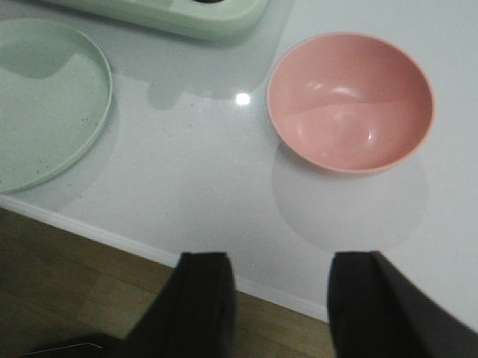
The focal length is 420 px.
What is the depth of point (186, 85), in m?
0.411
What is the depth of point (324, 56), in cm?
37.6
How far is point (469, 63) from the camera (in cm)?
42.5
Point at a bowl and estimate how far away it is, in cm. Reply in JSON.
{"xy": [351, 98], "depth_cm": 38.4}
